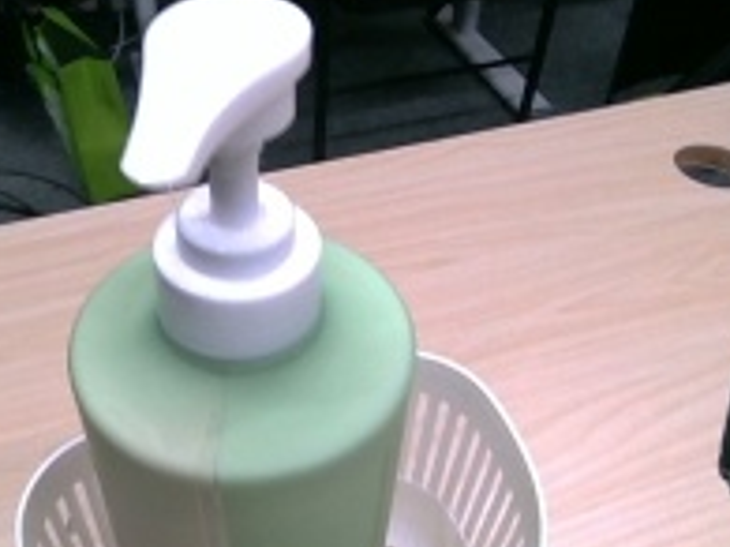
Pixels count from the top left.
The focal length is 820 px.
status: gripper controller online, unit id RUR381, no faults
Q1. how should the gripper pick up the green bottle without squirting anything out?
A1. grip it around the body and avoid pushing down on the pump head.

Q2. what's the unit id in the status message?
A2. RUR381

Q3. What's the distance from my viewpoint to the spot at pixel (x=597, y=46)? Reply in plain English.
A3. I'd estimate 201.8 centimetres.

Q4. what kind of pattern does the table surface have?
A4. it has a light wood grain pattern.

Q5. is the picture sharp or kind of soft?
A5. a bit soft and blurry

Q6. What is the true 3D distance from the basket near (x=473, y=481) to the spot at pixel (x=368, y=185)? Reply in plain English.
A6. Close to 27.4 centimetres.

